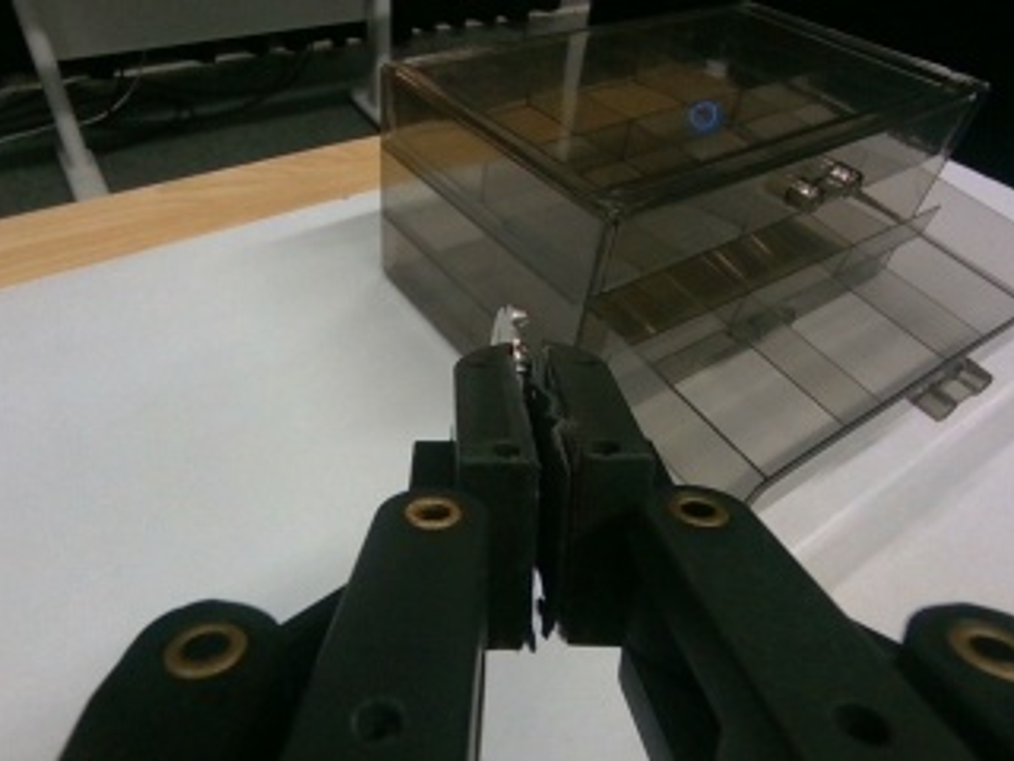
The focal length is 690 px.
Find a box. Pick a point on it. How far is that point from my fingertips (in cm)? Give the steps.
Where the fingertips would meet: at (518, 426), depth ≈ 11.4 cm
Box: at (663, 175), depth ≈ 21.9 cm
Ahead = object depth - fingertip depth = 21.9 - 11.4 = 10.5 cm
Right of the fingertips ≈ 5.5 cm
Down from the fingertips ≈ -7.3 cm
Straight-line distance = √(ahead² + right² + down²) = √(10.5² + 5.5² + (-7.3)²) = 13.9 cm
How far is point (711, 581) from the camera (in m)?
0.06
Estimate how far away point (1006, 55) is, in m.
0.72
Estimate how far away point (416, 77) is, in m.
0.27
